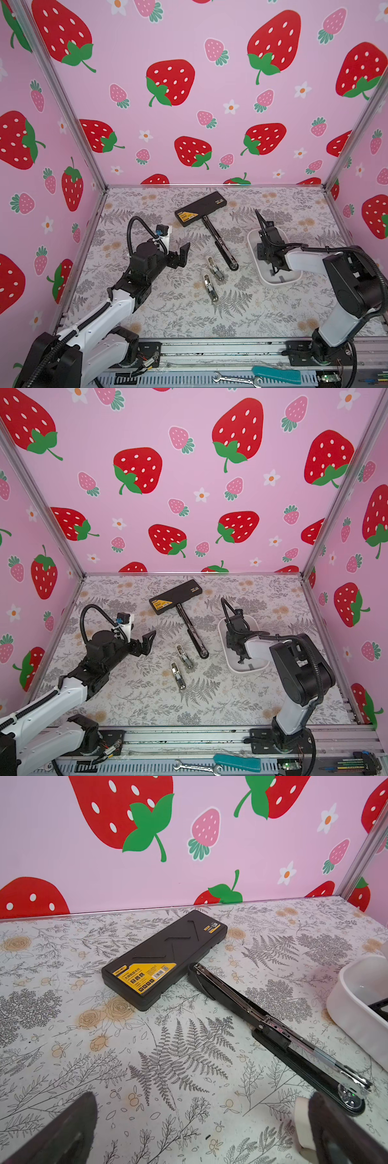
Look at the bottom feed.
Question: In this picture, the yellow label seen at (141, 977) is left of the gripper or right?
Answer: left

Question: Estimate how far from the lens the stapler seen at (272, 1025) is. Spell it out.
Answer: three hundred one millimetres

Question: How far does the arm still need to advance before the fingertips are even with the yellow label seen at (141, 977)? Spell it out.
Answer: two hundred twenty-nine millimetres

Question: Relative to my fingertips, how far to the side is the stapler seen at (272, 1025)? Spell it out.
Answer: right: ninety-seven millimetres

